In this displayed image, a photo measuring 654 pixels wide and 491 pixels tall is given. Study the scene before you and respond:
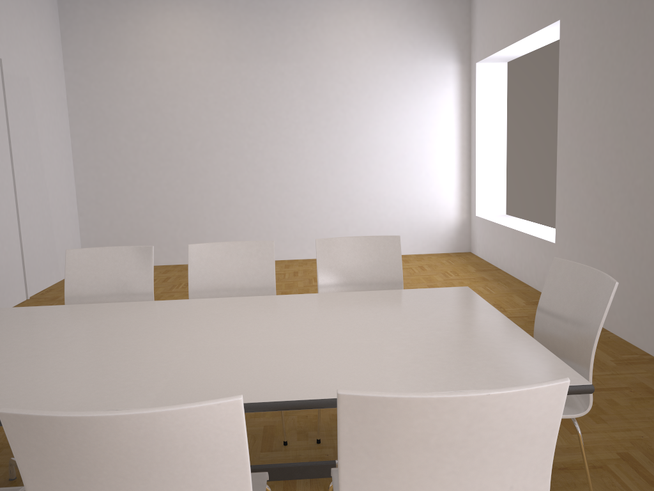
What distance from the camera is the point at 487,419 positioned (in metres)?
1.14

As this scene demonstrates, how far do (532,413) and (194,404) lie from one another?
26.8 inches

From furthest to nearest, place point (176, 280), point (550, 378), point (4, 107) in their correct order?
point (176, 280) → point (4, 107) → point (550, 378)

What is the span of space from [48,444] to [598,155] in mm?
4244

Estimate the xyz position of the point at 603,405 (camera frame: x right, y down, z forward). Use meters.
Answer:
(1.49, 0.93, 3.05)

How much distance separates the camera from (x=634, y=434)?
274 centimetres

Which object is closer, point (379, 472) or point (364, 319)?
point (379, 472)

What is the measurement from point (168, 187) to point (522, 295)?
4.57 metres

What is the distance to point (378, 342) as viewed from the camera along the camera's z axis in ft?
6.62

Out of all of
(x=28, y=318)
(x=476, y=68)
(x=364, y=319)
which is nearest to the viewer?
(x=364, y=319)

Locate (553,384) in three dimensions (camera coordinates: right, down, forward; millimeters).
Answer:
(452, 301, 1131)

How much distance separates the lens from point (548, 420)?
1.18 m

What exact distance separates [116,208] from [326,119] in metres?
2.97

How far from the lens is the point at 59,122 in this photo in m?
6.92

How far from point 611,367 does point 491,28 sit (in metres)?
4.37

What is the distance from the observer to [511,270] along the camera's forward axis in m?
6.20

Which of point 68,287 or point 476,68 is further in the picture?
point 476,68

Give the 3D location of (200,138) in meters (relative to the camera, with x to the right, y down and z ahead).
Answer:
(-1.64, -1.23, 7.32)

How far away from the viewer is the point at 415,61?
732 centimetres

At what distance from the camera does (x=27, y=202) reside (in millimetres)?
6041

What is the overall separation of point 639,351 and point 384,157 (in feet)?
14.1

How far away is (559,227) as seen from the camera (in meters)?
5.02
